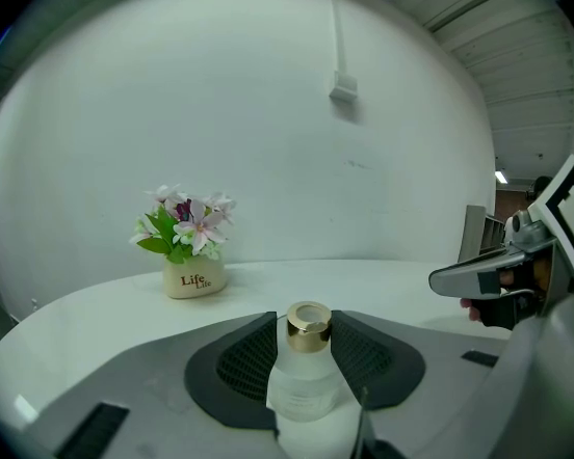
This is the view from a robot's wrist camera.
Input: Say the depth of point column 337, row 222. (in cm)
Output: roughly 46.2 cm
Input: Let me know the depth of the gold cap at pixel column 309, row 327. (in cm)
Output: roughly 8.4 cm
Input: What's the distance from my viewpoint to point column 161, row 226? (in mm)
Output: roughly 200 mm
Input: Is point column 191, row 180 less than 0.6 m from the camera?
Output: yes
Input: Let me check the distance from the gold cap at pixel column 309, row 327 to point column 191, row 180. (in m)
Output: roughly 0.427 m
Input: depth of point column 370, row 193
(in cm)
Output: roughly 47.1 cm
